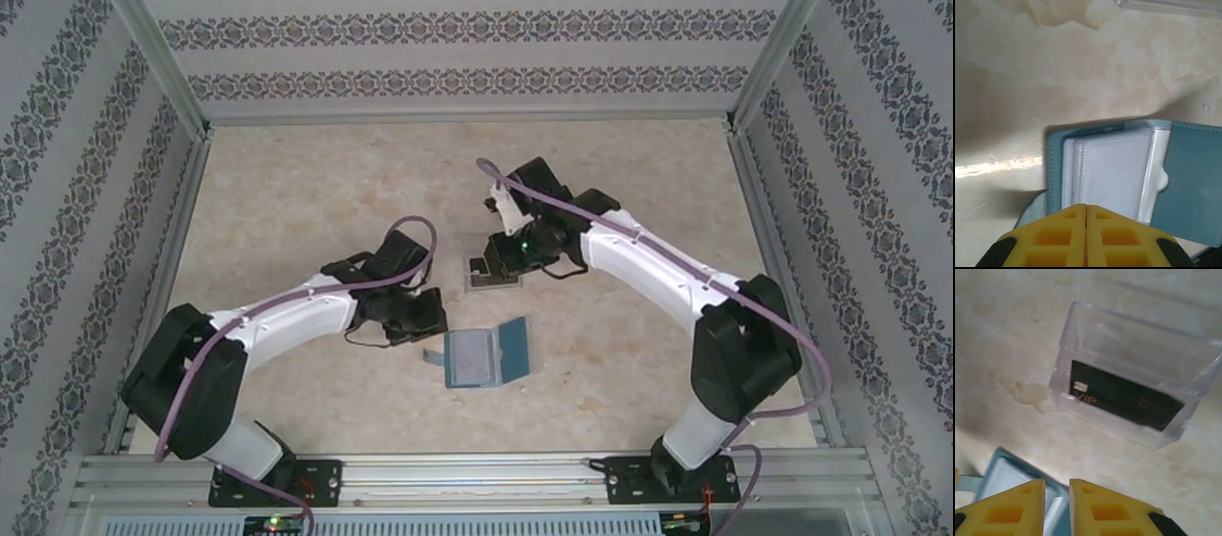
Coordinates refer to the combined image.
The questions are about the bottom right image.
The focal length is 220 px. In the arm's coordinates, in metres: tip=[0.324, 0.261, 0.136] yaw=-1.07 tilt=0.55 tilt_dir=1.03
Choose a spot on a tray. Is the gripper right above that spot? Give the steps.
Tray: at (1146, 336)
Going straight down, the gripper lands at: (1094, 444)
Offset right in the picture ≈ 0.048 m
Offset up in the picture ≈ 0.099 m
Picture right, in the arm's axes = (cos(yaw), sin(yaw)) = (cos(-1.07), sin(-1.07)) = (0.480, -0.877)
Picture up, in the arm's axes = (-sin(yaw), cos(yaw)) = (0.877, 0.480)
Move = offset right × picture right + offset up × picture up = 0.048 × (0.480, -0.877) + 0.099 × (0.877, 0.480) = (0.110, 0.005) m
New position = tip + move = (0.324, 0.261) + (0.110, 0.005) = (0.434, 0.266) m
Distance to move = √(0.110² + 0.005²) = 0.110 m
Lined up (within 0.02 m)? 0.110 ≥ 0.02, so no
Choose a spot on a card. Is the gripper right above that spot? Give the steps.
Card: at (1123, 395)
Going straight down, the gripper lands at: (1094, 444)
Offset right in the picture ≈ 0.028 m
Offset up in the picture ≈ 0.045 m
Picture right, in the arm's axes = (cos(yaw), sin(yaw)) = (cos(-1.07), sin(-1.07)) = (0.480, -0.877)
Picture up, in the arm's axes = (-sin(yaw), cos(yaw)) = (0.877, 0.480)
Move = offset right × picture right + offset up × picture up = 0.028 × (0.480, -0.877) + 0.045 × (0.877, 0.480) = (0.053, -0.003) m
New position = tip + move = (0.324, 0.261) + (0.053, -0.003) = (0.377, 0.258) m
Distance to move = √(0.053² + (-0.003)²) = 0.053 m
Lined up (within 0.02 m)? 0.053 ≥ 0.02, so no
